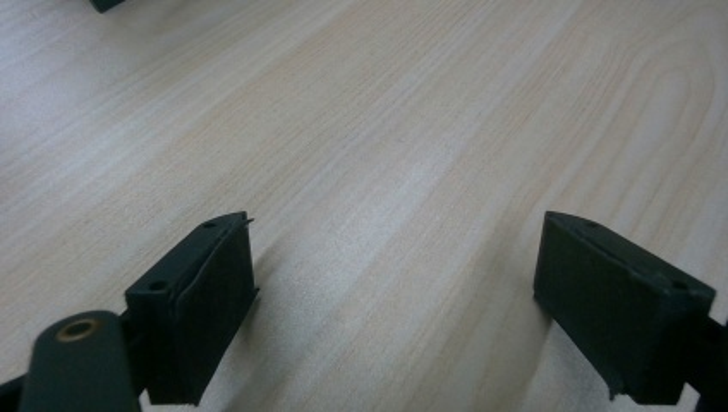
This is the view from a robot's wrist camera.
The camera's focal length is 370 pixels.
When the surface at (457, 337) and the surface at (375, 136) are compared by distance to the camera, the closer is the surface at (457, 337).
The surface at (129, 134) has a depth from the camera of 0.13 meters.
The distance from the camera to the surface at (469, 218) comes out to 0.12 meters.
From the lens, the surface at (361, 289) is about 0.10 meters away.
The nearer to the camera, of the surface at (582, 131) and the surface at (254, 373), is the surface at (254, 373).
